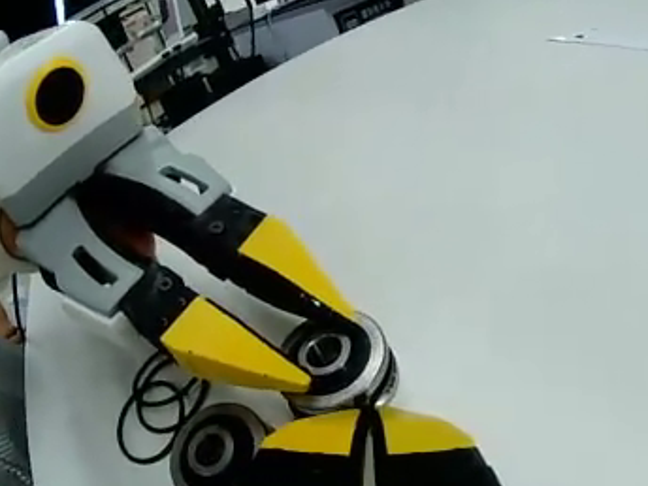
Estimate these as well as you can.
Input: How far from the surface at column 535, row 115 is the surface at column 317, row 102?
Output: 24.0cm.
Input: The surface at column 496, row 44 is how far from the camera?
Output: 37.7cm.
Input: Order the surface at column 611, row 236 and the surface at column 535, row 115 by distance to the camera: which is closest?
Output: The surface at column 611, row 236.
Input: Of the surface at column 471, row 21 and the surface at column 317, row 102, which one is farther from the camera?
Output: The surface at column 471, row 21.
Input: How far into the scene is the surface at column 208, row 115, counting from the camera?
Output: 55.6cm.
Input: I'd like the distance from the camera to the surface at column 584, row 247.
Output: 14.2cm.
